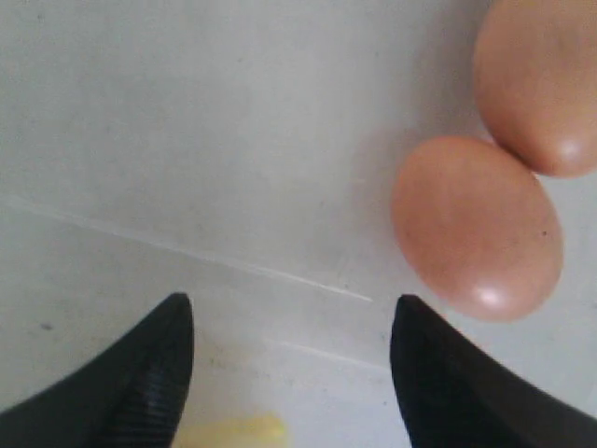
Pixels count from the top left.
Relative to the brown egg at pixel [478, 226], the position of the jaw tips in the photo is lower.
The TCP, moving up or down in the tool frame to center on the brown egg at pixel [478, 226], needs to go 1.1 in up.
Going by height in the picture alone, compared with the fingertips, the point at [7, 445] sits lower.
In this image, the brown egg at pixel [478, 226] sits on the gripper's right.
